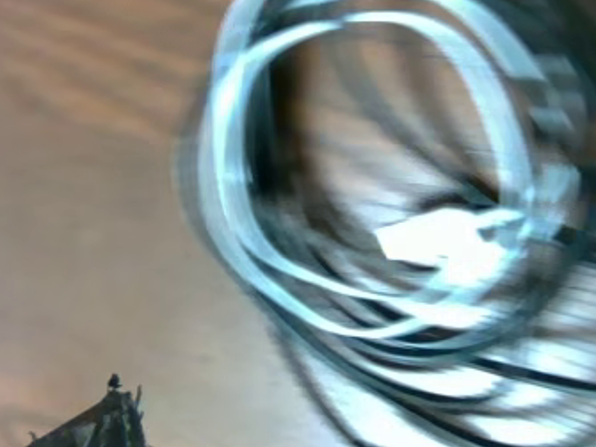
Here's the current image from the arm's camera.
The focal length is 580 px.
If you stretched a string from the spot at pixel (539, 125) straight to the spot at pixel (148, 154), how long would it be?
about 6.3in
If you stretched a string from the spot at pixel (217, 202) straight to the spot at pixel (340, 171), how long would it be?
about 2.3in
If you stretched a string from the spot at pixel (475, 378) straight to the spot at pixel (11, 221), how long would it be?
about 9.8in
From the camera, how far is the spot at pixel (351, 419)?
about 9.4in
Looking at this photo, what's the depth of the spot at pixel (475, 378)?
about 7.9in
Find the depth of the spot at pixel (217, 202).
about 9.4in
